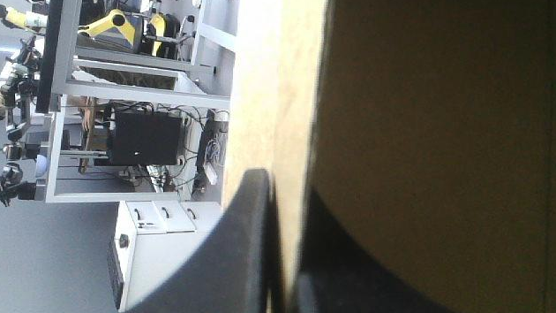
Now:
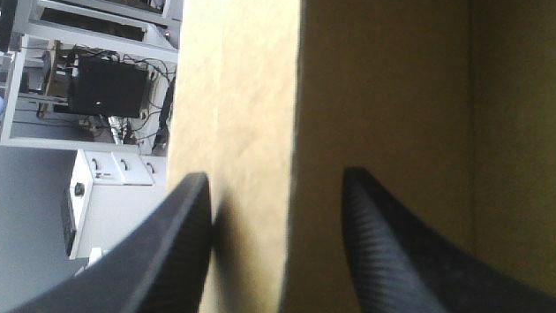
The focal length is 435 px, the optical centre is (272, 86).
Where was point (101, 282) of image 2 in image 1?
on the gripper
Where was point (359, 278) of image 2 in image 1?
on the gripper
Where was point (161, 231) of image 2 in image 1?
on the gripper
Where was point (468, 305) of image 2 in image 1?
on the gripper
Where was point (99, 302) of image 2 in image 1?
on the gripper
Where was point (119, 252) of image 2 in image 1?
on the gripper
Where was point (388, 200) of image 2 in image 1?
on the gripper
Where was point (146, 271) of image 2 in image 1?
on the gripper
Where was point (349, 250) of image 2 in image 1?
on the gripper
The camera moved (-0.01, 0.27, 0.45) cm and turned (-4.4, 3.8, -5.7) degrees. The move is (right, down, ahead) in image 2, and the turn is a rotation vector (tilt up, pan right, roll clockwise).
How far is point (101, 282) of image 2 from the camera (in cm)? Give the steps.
Match in image 1: it moves with the camera, so can't triangulate
Depth: about 7.0 cm
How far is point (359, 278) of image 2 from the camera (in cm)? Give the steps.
Match in image 1: it moves with the camera, so can't triangulate
Depth: about 10.4 cm
